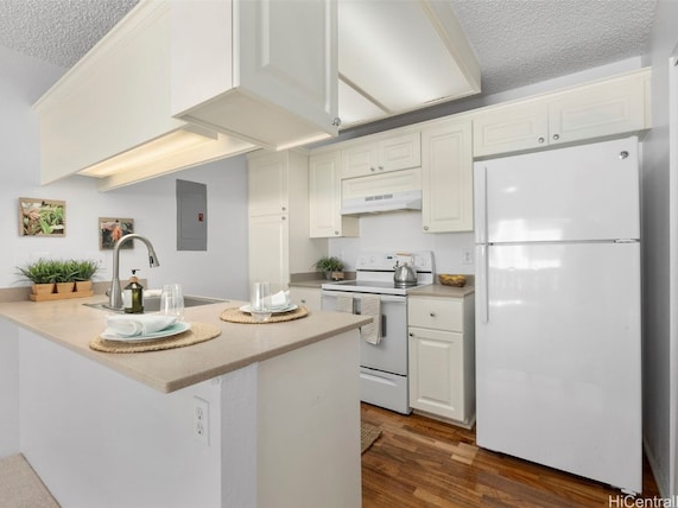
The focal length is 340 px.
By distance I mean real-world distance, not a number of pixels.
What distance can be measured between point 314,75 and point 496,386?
1.90 meters

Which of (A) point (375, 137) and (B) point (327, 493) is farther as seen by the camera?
(A) point (375, 137)

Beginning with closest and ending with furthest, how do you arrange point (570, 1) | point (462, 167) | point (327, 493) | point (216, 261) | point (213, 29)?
1. point (213, 29)
2. point (327, 493)
3. point (570, 1)
4. point (462, 167)
5. point (216, 261)

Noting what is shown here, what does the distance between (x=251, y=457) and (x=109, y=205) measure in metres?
2.12

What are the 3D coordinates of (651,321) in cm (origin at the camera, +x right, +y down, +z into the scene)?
(181, 39, 205)

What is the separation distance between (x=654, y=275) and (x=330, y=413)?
1.94 m

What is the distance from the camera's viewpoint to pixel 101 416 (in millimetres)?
1284

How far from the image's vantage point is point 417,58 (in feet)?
6.22

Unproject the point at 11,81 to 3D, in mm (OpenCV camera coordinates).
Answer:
(-1944, -1024, 1945)

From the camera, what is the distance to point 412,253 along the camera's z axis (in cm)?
304

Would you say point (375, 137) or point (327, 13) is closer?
point (327, 13)

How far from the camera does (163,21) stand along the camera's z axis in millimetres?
1256

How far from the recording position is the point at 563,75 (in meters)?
2.54

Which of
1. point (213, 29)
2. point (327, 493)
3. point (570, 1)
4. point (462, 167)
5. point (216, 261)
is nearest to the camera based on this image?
point (213, 29)

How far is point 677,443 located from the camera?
1525 millimetres

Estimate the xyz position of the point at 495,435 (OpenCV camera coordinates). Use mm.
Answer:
(903, 1047, 2005)

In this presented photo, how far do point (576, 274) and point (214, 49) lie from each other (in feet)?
6.27

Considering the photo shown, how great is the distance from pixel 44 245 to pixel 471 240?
2.99 metres

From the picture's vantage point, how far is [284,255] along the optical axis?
310cm

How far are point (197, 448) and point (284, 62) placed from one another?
3.92 feet

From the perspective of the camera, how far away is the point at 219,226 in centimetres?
304

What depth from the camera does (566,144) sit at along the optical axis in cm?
222

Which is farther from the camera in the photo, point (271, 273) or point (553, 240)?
point (271, 273)
